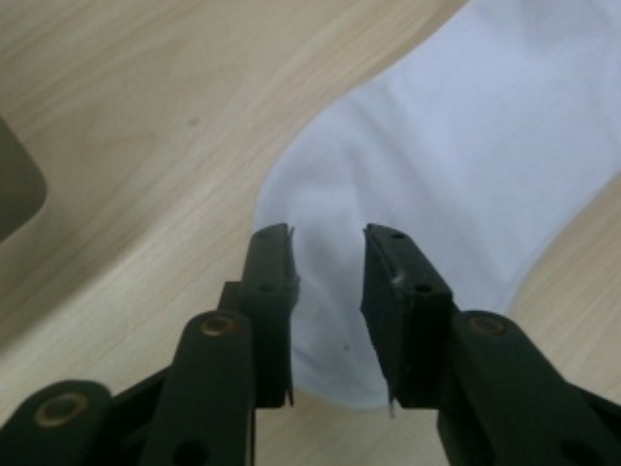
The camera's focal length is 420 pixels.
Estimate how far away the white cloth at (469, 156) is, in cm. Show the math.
Physical size: about 8.8 cm
Edges: (397, 62), (543, 251)
Size in the image = sqrt((543 - 397)^2 + (251 - 62)^2) = 239 px
Distance from the camera = focal length * physical size / size in the image = 420 * 8.8 / 239 = 15.5 cm
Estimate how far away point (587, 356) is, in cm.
15.1
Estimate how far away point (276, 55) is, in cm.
15.3
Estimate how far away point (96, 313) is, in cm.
14.0
